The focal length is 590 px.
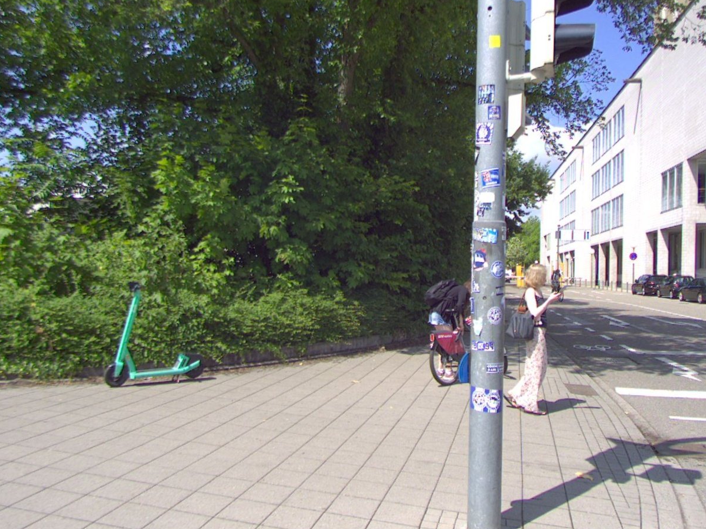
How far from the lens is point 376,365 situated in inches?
340

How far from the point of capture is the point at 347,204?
10254 millimetres

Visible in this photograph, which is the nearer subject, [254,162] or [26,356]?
[26,356]

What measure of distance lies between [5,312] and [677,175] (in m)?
44.3

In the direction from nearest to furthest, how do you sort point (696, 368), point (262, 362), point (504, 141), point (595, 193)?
1. point (504, 141)
2. point (262, 362)
3. point (696, 368)
4. point (595, 193)

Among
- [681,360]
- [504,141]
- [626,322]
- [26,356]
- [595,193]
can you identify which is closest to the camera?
[504,141]

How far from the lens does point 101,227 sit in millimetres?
10973

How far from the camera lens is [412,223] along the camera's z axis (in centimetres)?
1223

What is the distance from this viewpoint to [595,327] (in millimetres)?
16121

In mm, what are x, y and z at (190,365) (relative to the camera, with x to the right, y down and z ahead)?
(-1986, 1195, 7189)

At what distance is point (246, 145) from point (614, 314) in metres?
16.3

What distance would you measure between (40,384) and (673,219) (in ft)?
147

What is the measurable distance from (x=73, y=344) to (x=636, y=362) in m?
8.88

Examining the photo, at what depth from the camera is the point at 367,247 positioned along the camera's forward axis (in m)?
10.5

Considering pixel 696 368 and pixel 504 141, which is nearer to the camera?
pixel 504 141

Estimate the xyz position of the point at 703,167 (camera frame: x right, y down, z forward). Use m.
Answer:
(26.73, -7.12, 44.03)

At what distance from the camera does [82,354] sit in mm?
7120

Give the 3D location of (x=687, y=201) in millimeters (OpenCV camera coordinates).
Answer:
(22801, -4102, 39340)

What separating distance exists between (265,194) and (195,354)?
125 inches

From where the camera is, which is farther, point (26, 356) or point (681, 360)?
point (681, 360)

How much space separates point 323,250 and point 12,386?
5682 millimetres

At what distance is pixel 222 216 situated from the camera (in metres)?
8.84

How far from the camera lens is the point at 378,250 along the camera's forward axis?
10.5 m
